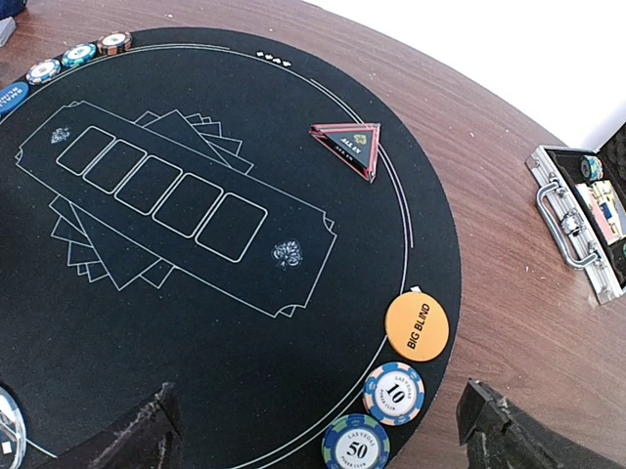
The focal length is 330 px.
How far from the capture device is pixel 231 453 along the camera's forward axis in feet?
0.48

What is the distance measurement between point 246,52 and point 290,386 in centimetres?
32.7

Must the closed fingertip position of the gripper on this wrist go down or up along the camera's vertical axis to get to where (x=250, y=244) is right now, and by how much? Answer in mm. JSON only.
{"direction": "up", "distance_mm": 46}

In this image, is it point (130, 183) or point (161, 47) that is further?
point (161, 47)

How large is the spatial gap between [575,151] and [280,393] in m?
0.49

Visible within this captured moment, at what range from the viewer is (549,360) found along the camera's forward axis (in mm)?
227

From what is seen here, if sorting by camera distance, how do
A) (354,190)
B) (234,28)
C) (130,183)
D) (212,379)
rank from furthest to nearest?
(234,28), (354,190), (130,183), (212,379)

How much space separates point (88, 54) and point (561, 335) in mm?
557

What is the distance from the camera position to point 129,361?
15.8 centimetres

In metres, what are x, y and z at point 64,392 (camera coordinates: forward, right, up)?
(0.135, -0.145, -0.092)

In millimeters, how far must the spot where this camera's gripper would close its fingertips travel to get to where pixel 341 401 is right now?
97

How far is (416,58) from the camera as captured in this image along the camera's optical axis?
42.3cm

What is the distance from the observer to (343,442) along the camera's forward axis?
16.0cm

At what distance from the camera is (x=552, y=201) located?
12.91 inches

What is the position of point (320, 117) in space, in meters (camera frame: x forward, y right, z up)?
(0.293, 0.002, 0.105)

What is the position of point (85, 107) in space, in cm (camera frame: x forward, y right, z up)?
(23.5, -21.0, 11.2)

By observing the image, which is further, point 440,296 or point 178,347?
point 440,296

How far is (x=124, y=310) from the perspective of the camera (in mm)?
171

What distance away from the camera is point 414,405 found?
0.585 ft

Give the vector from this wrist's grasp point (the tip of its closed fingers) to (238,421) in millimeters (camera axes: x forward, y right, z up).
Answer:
(66, -45, -49)

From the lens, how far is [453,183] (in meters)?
0.30

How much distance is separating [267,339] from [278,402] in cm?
3.7

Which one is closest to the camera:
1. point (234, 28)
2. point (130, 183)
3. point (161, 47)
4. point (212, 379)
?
point (212, 379)

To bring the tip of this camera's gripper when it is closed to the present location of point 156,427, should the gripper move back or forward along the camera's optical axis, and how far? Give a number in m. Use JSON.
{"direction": "back", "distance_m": 0.017}

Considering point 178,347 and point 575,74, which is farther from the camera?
point 575,74

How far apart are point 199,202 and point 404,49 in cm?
38.7

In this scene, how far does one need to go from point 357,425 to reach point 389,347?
0.06m
